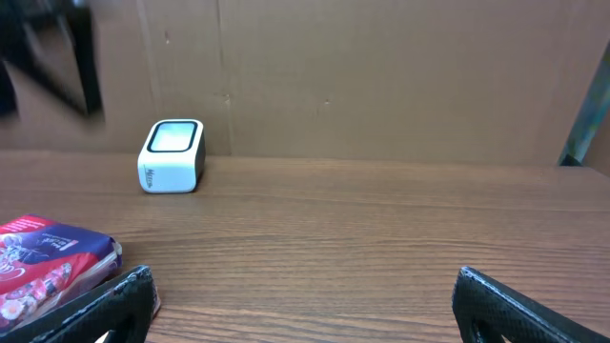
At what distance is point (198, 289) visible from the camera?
0.326 m

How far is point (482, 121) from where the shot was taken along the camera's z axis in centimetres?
59.2

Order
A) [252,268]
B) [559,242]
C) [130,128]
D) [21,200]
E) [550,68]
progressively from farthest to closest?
[130,128] > [550,68] > [21,200] > [559,242] > [252,268]

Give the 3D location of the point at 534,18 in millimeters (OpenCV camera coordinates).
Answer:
(387, -254, 512)

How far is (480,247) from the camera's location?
15.48 inches

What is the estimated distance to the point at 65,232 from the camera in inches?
12.32

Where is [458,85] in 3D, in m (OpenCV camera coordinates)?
(0.288, -0.156, 0.565)

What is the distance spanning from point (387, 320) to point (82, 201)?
47.2 cm

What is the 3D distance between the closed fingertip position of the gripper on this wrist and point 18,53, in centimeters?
23.8

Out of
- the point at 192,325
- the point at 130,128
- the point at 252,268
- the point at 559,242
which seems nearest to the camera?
the point at 192,325

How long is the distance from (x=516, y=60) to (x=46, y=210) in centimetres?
80.4

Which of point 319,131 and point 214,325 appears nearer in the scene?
point 214,325

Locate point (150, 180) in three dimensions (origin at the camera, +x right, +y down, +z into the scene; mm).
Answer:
(-242, 16, 489)

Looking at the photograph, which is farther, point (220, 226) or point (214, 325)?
point (220, 226)

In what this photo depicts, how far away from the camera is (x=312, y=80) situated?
0.577m

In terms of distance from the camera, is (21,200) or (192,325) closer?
(192,325)

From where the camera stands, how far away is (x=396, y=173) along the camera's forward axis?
1.906 feet

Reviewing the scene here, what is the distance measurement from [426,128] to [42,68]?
0.577 metres

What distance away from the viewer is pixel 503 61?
1.783ft

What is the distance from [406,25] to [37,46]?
50.8cm

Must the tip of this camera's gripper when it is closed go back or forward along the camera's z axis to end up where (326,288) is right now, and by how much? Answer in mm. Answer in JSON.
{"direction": "forward", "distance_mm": 235}

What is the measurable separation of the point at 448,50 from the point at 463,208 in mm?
278

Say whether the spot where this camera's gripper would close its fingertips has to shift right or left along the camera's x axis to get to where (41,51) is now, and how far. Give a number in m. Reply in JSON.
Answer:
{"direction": "left", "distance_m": 0.178}

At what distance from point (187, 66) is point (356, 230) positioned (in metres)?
0.430

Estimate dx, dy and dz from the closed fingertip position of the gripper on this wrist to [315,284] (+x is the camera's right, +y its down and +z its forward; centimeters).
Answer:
(1.4, 8.8, 23.9)

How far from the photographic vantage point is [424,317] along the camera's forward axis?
11.70 inches

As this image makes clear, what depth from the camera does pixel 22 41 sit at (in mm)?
199
